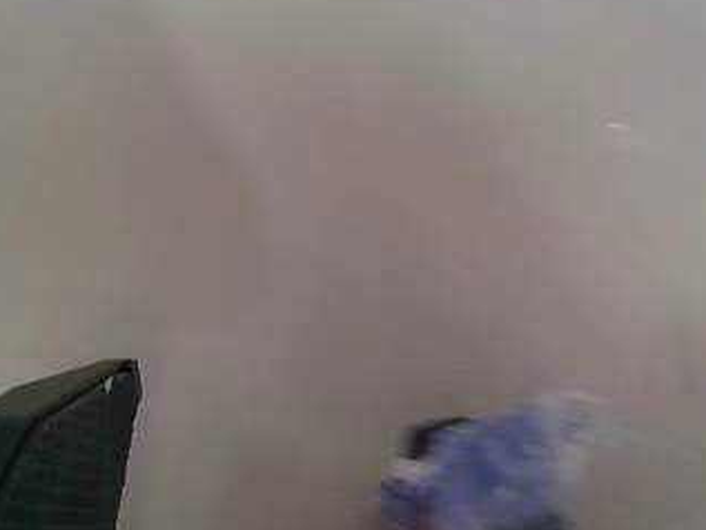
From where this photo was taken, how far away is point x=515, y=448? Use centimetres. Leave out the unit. 9.8
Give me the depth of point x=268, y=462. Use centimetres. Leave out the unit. 10.6
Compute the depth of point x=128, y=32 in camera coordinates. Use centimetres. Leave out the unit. 15.4
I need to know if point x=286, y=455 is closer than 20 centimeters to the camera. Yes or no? yes
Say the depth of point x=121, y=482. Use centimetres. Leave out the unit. 9.3
